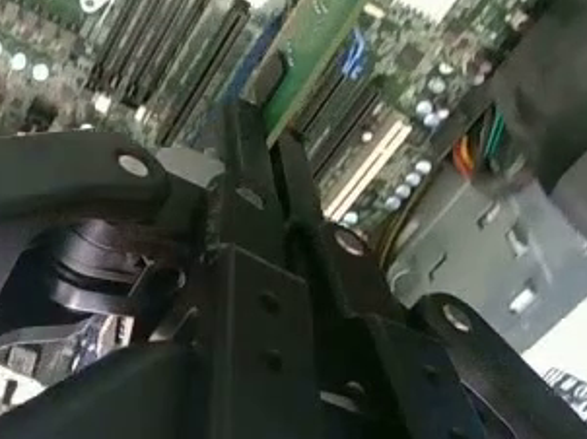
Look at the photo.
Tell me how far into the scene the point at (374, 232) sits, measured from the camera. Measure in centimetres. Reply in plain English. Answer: It's roughly 46.0 centimeters from the lens.
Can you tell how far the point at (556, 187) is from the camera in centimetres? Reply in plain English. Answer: Estimated at 30.6 centimeters.
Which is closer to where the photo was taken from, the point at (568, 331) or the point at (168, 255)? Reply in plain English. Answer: The point at (168, 255) is in front.
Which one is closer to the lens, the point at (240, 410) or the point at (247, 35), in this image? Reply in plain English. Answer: The point at (240, 410) is closer to the camera.
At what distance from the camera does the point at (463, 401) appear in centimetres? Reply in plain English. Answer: Close to 9.8 centimeters.
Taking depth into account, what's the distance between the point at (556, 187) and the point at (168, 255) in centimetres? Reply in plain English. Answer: Approximately 22.4 centimeters.
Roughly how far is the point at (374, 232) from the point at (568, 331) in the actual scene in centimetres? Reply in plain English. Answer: It comes to 16.4 centimeters.
